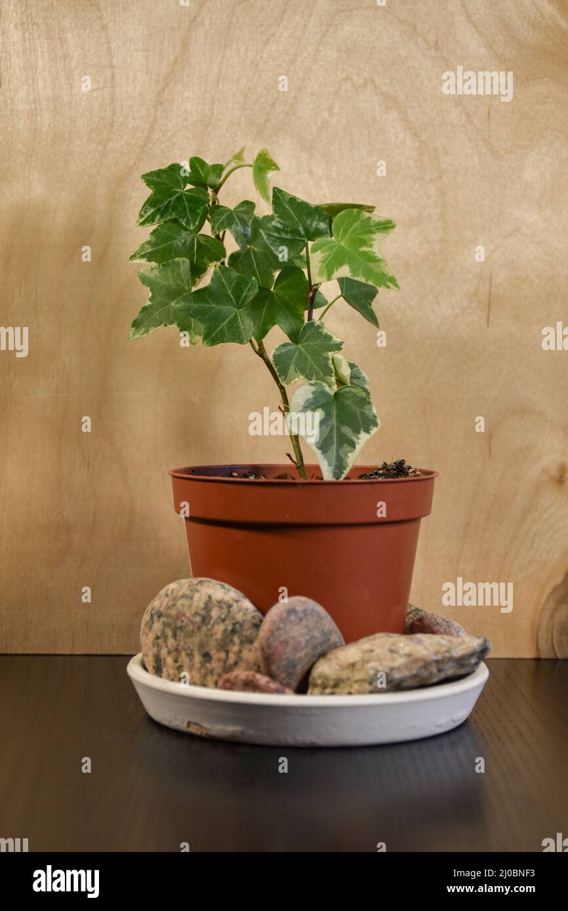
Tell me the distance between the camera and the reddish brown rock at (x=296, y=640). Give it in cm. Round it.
56 centimetres

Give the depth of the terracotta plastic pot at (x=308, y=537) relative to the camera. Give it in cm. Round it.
60 centimetres

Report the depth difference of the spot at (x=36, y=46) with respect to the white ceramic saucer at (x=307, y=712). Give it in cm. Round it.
18 centimetres

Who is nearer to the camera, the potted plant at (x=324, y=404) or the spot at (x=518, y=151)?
The potted plant at (x=324, y=404)

